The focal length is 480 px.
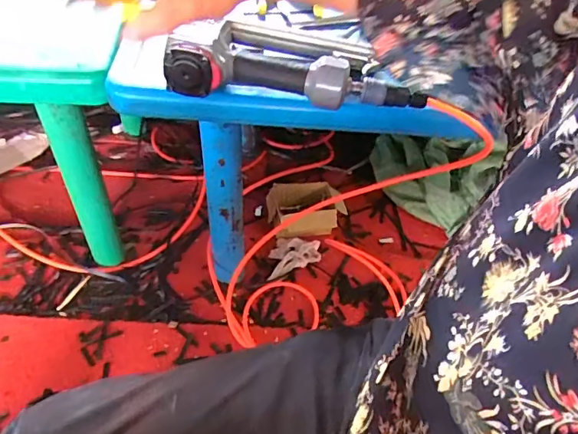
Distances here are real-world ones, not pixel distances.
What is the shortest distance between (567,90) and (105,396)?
38.6 centimetres

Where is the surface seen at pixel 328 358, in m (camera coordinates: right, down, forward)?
(0.032, 0.115, 0.394)

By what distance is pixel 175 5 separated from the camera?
0.32m

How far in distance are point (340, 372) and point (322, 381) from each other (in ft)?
0.07

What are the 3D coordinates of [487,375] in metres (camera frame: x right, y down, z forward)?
(0.083, 0.066, 0.203)

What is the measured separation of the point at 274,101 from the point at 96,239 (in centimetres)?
53.7

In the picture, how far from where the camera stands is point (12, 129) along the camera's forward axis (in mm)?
1266

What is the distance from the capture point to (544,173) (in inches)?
9.40

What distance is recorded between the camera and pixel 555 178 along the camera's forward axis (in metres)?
0.23

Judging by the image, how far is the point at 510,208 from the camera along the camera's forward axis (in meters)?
0.25

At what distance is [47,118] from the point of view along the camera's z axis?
2.301 ft

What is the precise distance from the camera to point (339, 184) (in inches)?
48.55

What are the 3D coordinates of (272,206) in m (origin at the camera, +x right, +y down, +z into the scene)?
(-0.038, -0.024, 1.104)

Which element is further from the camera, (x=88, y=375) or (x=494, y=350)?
(x=88, y=375)

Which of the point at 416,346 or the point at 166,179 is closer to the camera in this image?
the point at 416,346

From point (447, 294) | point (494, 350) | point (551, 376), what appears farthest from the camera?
point (447, 294)

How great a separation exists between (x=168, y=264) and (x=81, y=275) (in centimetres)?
16.8

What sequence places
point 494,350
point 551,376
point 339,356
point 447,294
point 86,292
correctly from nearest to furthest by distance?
point 551,376
point 494,350
point 447,294
point 339,356
point 86,292

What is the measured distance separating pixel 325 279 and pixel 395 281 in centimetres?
14.9

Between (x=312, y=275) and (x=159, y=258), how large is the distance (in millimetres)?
322

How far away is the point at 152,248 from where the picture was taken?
1.05 meters

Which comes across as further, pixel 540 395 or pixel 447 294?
pixel 447 294

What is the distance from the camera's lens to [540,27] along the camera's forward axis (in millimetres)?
305
